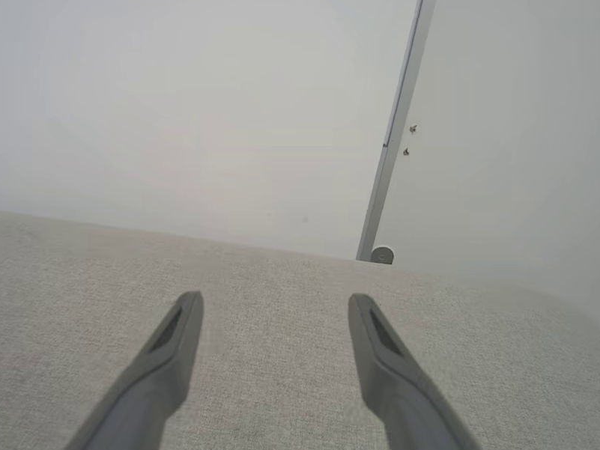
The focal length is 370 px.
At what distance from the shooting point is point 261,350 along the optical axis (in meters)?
0.26

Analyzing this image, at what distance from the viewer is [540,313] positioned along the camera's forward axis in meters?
0.39

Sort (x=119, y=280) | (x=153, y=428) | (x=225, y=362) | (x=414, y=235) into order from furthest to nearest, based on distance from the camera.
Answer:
(x=414, y=235), (x=119, y=280), (x=225, y=362), (x=153, y=428)

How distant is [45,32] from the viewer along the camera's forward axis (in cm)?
50.1

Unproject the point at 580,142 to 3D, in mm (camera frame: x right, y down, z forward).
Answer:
(436, -128, 606)

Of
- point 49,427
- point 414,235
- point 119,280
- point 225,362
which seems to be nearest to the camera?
point 49,427

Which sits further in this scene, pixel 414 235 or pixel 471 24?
pixel 414 235

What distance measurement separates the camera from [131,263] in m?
0.34

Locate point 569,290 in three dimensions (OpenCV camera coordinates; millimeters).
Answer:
(501, 124, 718)

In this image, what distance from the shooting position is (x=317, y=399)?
23.2 centimetres

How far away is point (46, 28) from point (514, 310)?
692mm

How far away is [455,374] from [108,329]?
0.26m

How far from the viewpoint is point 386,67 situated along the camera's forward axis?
53.8 centimetres

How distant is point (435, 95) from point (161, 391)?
595mm

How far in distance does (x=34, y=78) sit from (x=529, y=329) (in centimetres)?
71.1

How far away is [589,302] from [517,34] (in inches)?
20.25

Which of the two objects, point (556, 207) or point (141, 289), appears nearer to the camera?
point (141, 289)

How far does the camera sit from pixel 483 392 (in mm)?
265

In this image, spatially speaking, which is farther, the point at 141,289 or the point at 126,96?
the point at 126,96

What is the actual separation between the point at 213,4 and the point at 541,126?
0.52m

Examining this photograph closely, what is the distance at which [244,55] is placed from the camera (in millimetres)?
526

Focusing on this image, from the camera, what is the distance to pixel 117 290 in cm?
29.6

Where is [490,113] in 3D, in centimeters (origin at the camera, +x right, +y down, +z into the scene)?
(28.6, -16.8, 58.7)
